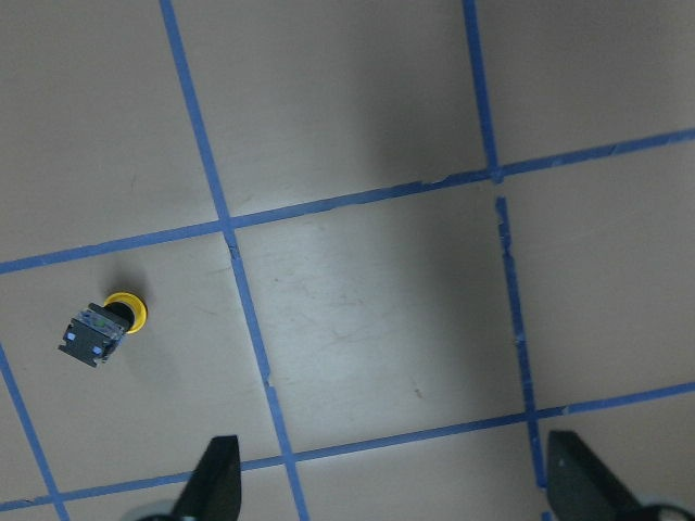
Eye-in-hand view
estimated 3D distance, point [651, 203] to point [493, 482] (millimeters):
305
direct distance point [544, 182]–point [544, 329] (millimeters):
136
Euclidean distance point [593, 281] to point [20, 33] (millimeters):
535
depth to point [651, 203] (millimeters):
442
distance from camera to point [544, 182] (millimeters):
438
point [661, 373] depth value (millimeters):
479
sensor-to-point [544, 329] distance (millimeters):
469
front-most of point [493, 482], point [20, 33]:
point [20, 33]
